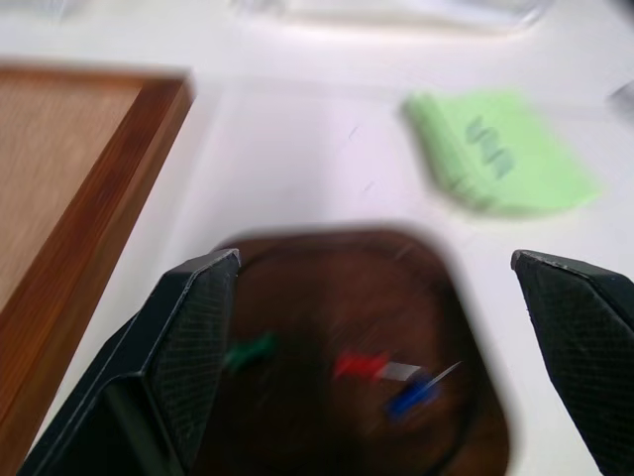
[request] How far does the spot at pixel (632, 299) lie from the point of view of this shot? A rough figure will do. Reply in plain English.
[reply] It's about 0.07 m away.
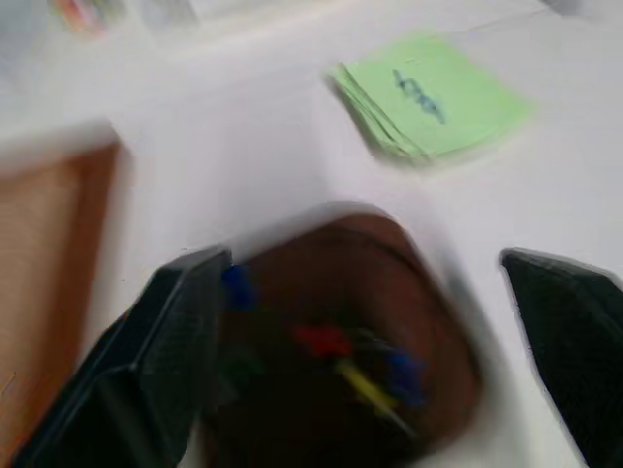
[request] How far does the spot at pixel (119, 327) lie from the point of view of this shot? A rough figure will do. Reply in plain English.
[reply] It's about 0.06 m away.
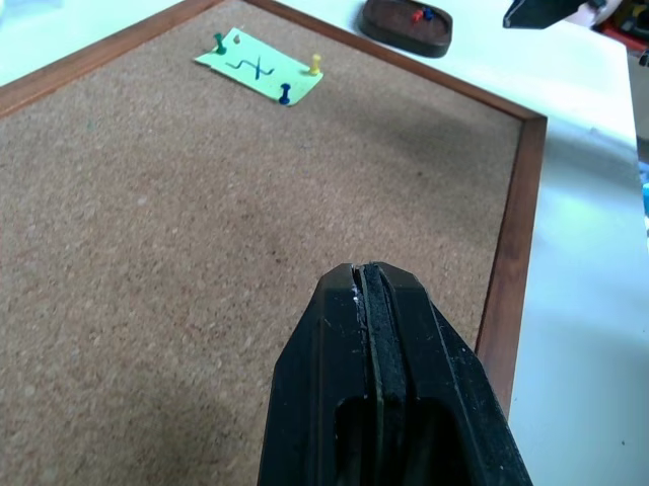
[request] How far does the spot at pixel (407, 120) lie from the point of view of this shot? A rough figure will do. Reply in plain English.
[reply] It's about 0.27 m away.
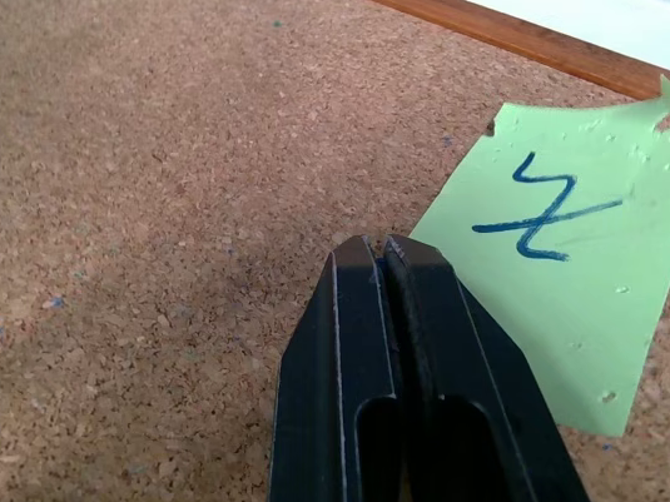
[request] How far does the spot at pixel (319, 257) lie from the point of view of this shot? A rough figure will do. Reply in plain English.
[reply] It's about 0.11 m away.
